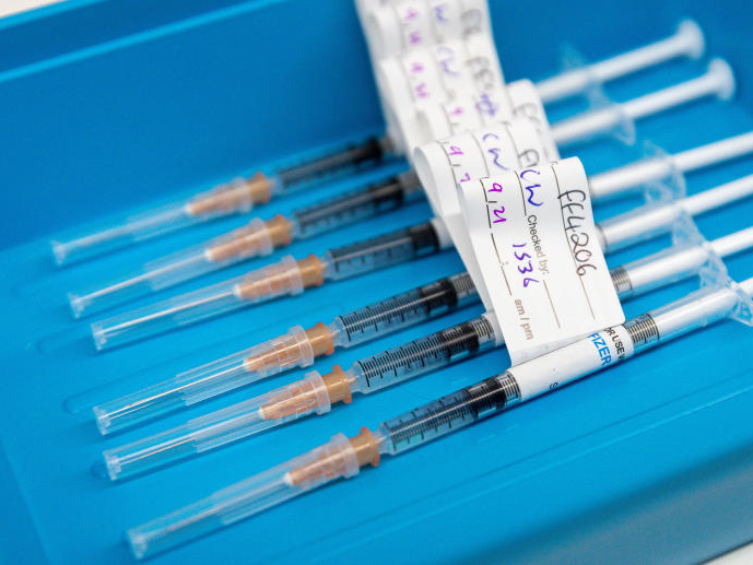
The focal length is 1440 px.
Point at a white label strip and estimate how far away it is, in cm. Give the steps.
Pixel: (541, 256)
Opposite edges: (486, 149), (563, 343)
Apparent size = √((563 − 486)² + (343 − 149)²) = 209 px
True size ≈ 4.2 cm
Distance = focal length × true size ÷ apparent size = 1440 × 4.2 ÷ 209 = 28.9 cm
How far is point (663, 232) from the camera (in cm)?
31.8
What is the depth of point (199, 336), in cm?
30.5
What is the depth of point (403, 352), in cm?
29.4
